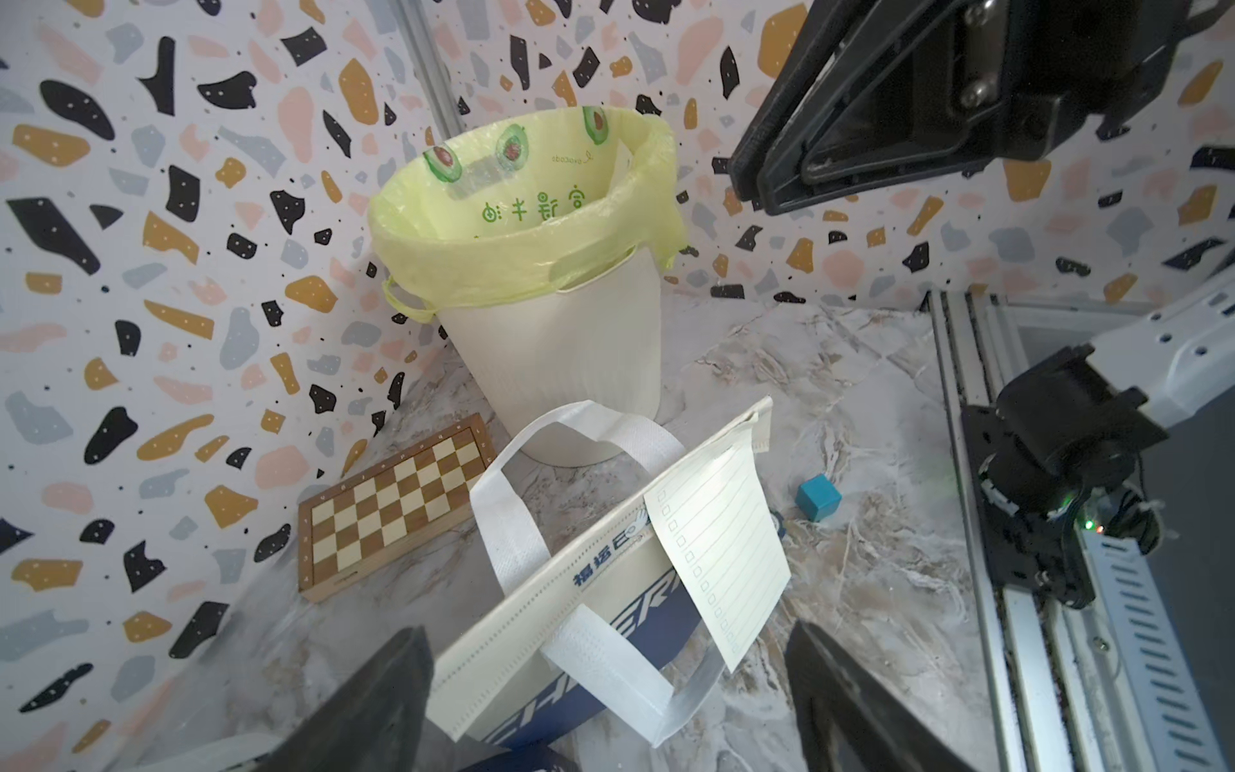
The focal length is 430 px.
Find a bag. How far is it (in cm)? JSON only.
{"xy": [542, 663], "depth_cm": 20.1}
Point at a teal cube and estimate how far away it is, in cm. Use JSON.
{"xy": [817, 500], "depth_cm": 43.6}
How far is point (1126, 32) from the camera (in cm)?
11.9
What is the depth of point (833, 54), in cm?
14.2
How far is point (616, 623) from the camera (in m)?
0.23
